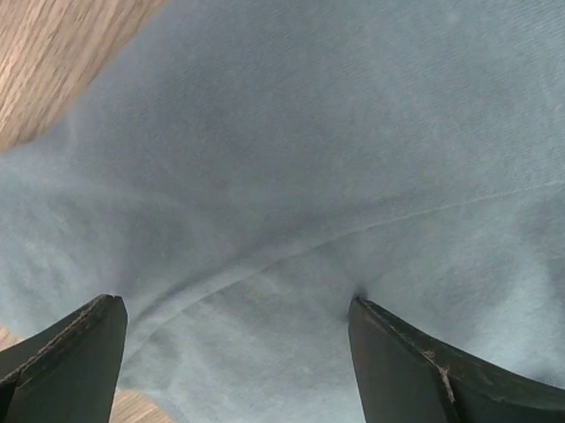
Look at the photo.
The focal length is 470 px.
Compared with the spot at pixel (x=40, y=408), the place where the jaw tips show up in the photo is higher.
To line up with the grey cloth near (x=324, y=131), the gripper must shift right.
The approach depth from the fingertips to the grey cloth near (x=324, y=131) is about 1.8 centimeters.
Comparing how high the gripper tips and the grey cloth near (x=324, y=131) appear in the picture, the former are lower.
